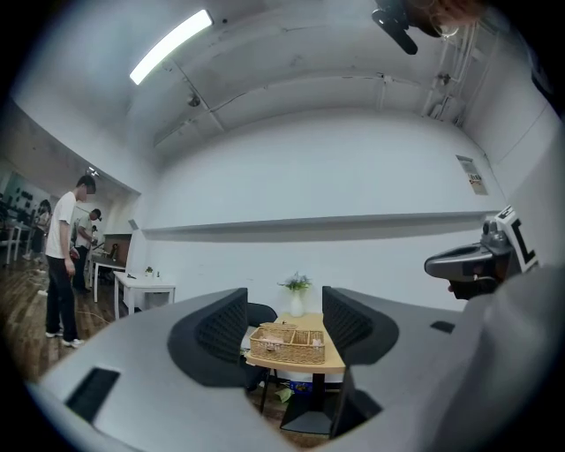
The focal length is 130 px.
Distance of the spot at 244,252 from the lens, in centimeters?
I'd estimate 120.8 cm.
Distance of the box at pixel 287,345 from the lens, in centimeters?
I'd estimate 40.4 cm.
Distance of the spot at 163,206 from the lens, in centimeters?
I'd estimate 159.9 cm.
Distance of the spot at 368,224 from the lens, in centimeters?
I'd estimate 102.1 cm.
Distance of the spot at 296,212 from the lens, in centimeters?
I'd estimate 103.4 cm.
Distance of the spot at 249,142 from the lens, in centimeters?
I'd estimate 150.5 cm.
